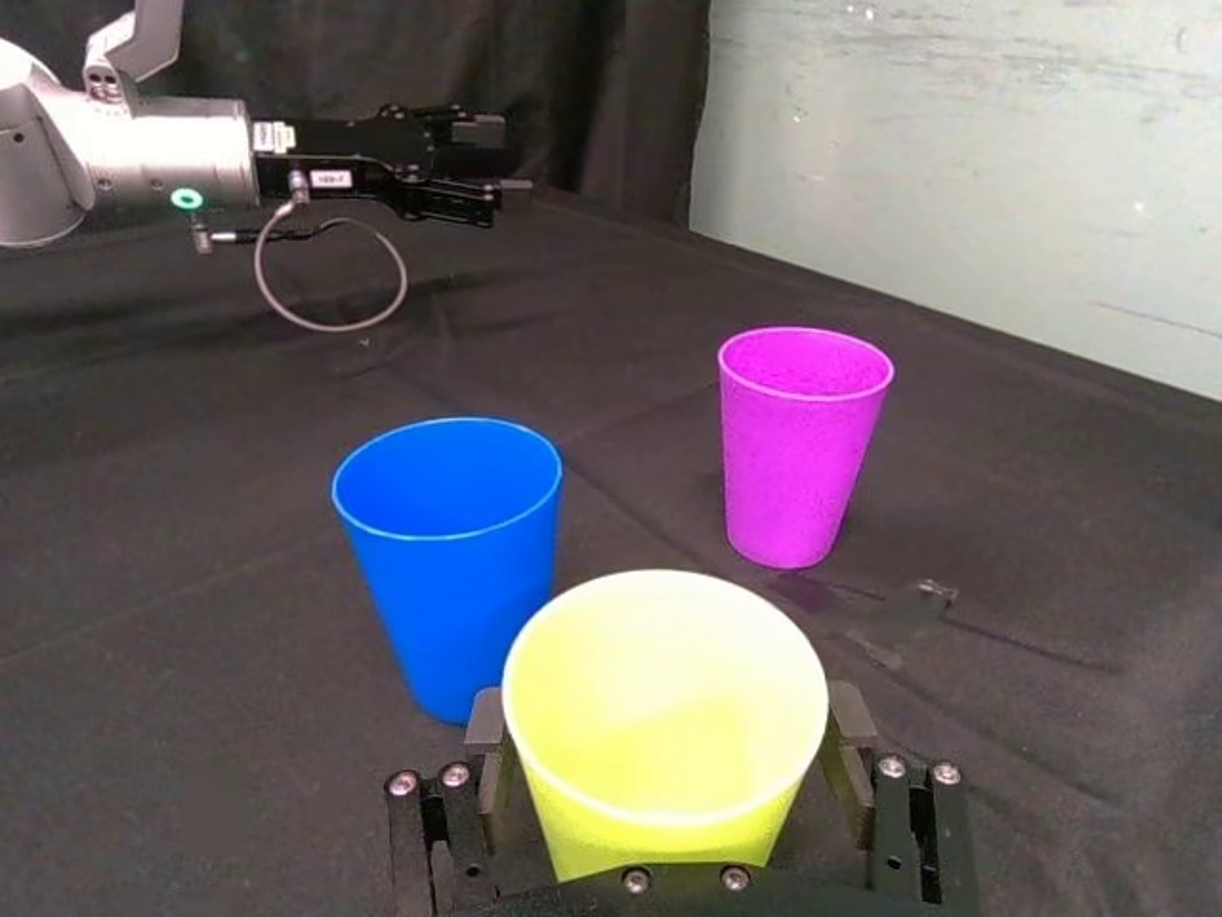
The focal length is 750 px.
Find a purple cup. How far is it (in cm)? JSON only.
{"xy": [821, 367], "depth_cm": 30.5}
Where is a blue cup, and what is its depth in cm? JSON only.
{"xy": [447, 505], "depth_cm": 25.0}
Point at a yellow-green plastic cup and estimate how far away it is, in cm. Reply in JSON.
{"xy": [663, 696], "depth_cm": 17.9}
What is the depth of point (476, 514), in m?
0.253
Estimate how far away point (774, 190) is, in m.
0.965
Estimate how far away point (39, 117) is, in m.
0.359
